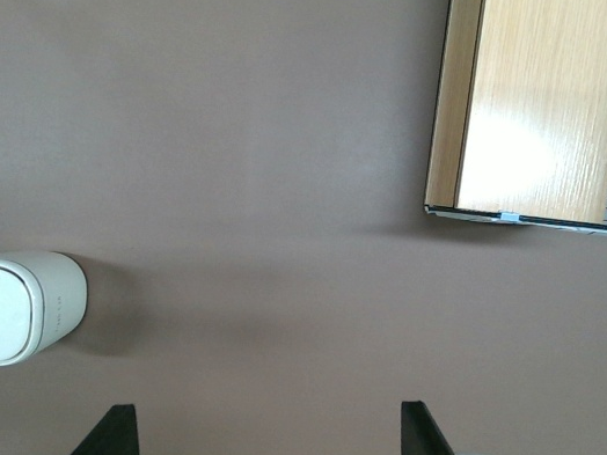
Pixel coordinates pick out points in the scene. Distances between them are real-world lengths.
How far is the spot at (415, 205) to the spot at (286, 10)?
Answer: about 0.315 metres
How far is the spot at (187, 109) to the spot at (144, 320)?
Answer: about 0.309 metres
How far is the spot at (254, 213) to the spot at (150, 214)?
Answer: about 0.149 metres
